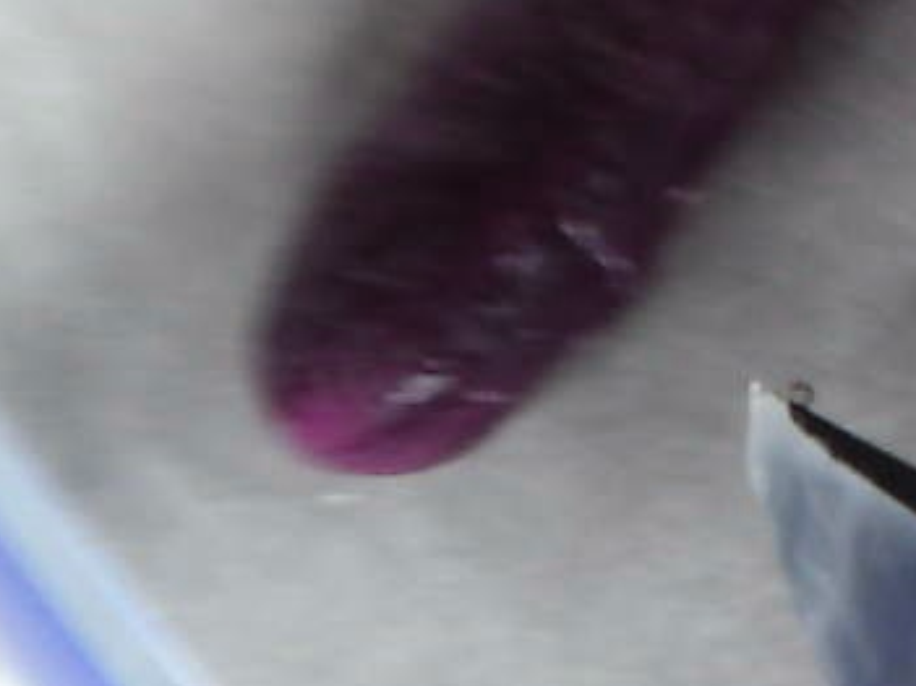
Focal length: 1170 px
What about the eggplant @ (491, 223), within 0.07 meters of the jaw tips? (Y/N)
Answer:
Y
